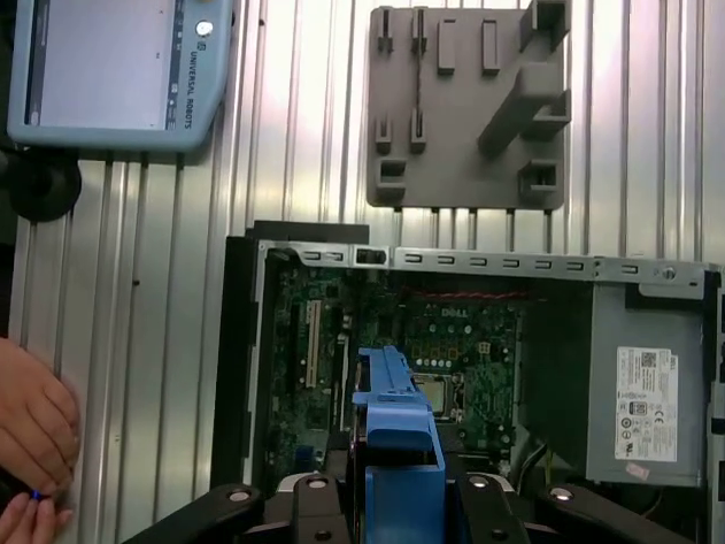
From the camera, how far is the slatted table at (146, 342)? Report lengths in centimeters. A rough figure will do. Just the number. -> 49
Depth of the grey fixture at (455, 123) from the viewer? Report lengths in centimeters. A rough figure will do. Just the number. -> 49
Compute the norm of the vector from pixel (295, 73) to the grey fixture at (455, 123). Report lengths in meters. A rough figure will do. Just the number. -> 0.18
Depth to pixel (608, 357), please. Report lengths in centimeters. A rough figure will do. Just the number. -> 32
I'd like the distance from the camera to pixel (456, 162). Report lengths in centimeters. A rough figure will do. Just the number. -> 48
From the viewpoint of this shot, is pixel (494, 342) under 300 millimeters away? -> Nope.
